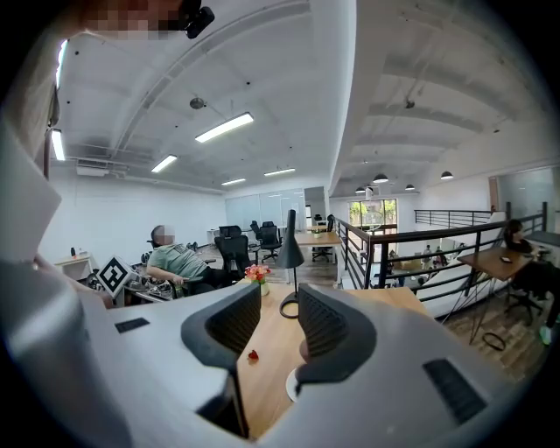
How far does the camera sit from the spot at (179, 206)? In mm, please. 4648 millimetres.
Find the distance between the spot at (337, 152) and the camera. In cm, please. 205.3 centimetres.
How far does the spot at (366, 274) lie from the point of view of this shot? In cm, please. 106.3 centimetres.
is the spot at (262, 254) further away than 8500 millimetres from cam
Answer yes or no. No.
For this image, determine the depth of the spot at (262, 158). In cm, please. 503.9 centimetres.
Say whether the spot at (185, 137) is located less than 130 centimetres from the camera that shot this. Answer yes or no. No.
